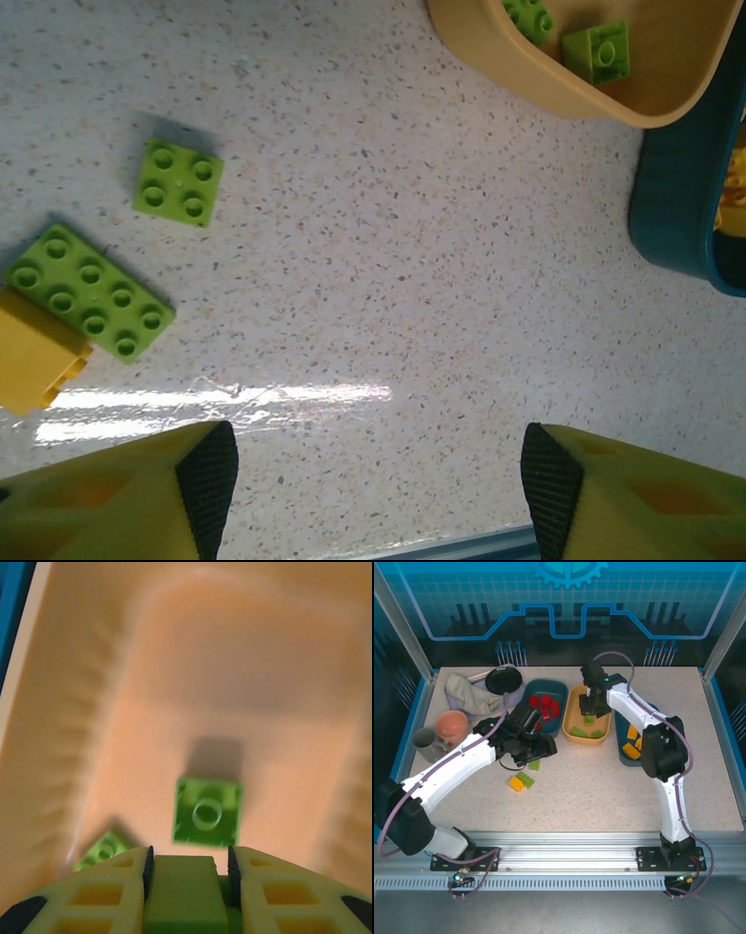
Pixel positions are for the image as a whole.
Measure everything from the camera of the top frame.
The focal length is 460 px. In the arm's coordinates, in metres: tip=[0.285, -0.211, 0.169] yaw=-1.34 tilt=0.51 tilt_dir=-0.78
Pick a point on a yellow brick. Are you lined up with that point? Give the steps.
Yellow brick: at (35, 354)
Spot straight below the gripper: (249, 288)
Gap right in the image ≈ -0.088 m
Gap up in the image ≈ -0.012 m
Image right, in the arm's axes = (cos(yaw), sin(yaw)) = (cos(-1.34), sin(-1.34)) = (0.229, -0.973)
Image up, in the arm's axes = (-sin(yaw), cos(yaw)) = (0.973, 0.229)
Move = gap right · image right + gap up · image up = -0.088 · (0.229, -0.973) + (-0.012) · (0.973, 0.229) = (-0.032, 0.083) m
Goal = tip + move = (0.285, -0.211) + (-0.032, 0.083) = (0.253, -0.128) m
Distance to move = √((-0.032)² + 0.083²) = 0.089 m
Lined up (within 0.02 m)? 0.089 ≥ 0.02, so no
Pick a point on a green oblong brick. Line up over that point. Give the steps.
Green oblong brick: at (90, 305)
Spot straight below the gripper: (249, 288)
Gap right in the image ≈ -0.071 m
Gap up in the image ≈ 0.000 m
Image right, in the arm's axes = (cos(yaw), sin(yaw)) = (cos(-1.34), sin(-1.34)) = (0.229, -0.973)
Image up, in the arm's axes = (-sin(yaw), cos(yaw)) = (0.973, 0.229)
Move = gap right · image right + gap up · image up = -0.071 · (0.229, -0.973) + 0.000 · (0.973, 0.229) = (-0.016, 0.069) m
Goal = tip + move = (0.285, -0.211) + (-0.016, 0.069) = (0.269, -0.142) m
Distance to move = √((-0.016)² + 0.069²) = 0.071 m
Lined up before the move (within 0.02 m)? 0.071 ≥ 0.02, so no
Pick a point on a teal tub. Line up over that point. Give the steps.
Teal tub: at (680, 222)
Spot straight below the gripper: (249, 288)
Gap right in the image ≈ 0.259 m
Gap up in the image ≈ 0.030 m
Image right, in the arm's axes = (cos(yaw), sin(yaw)) = (cos(-1.34), sin(-1.34)) = (0.229, -0.973)
Image up, in the arm's axes = (-sin(yaw), cos(yaw)) = (0.973, 0.229)
Move = gap right · image right + gap up · image up = 0.259 · (0.229, -0.973) + 0.030 · (0.973, 0.229) = (0.089, -0.245) m
Goal = tip + move = (0.285, -0.211) + (0.089, -0.245) = (0.374, -0.456) m
Distance to move = √(0.089² + (-0.245)²) = 0.261 m
Lined up before the move (within 0.02 m)? 0.261 ≥ 0.02, so no
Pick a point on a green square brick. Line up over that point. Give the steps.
Green square brick: at (179, 179)
Spot straight below the gripper: (249, 288)
Gap right in the image ≈ -0.030 m
Gap up in the image ≈ 0.054 m
Image right, in the arm's axes = (cos(yaw), sin(yaw)) = (cos(-1.34), sin(-1.34)) = (0.229, -0.973)
Image up, in the arm's axes = (-sin(yaw), cos(yaw)) = (0.973, 0.229)
Move = gap right · image right + gap up · image up = -0.030 · (0.229, -0.973) + 0.054 · (0.973, 0.229) = (0.046, 0.042) m
Goal = tip + move = (0.285, -0.211) + (0.046, 0.042) = (0.331, -0.169) m
Distance to move = √(0.046² + 0.042²) = 0.062 m
Lined up before the move (within 0.02 m)? 0.062 ≥ 0.02, so no
